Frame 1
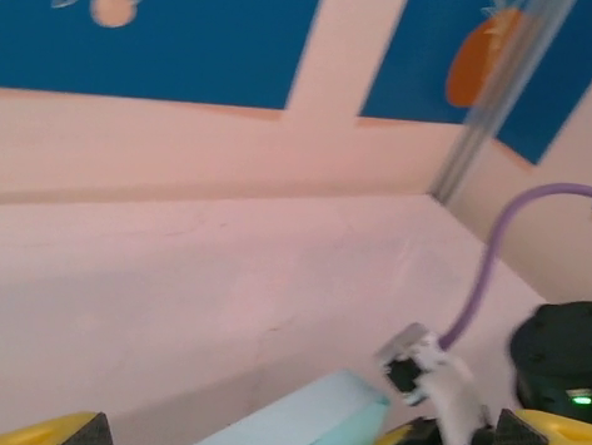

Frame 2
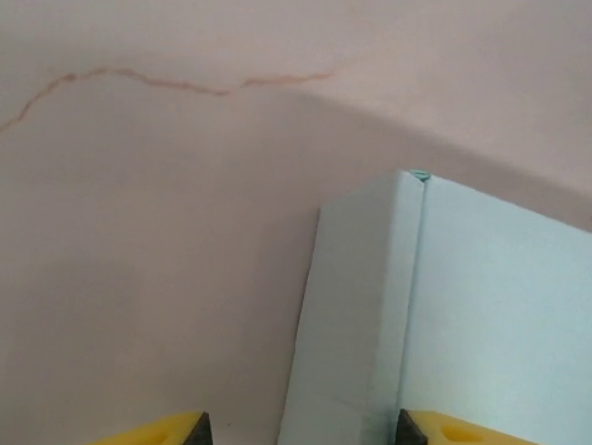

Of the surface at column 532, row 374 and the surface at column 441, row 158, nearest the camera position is the surface at column 532, row 374.
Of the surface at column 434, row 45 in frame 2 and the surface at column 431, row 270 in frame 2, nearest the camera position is the surface at column 431, row 270 in frame 2.
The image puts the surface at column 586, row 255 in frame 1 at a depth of 74.7 cm.
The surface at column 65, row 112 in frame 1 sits 51.0 cm from the camera.
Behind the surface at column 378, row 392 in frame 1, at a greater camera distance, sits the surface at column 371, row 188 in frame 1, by 52.5 cm.
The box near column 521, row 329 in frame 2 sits 11.2 cm from the camera.
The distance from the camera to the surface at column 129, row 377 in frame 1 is 40.0 cm.
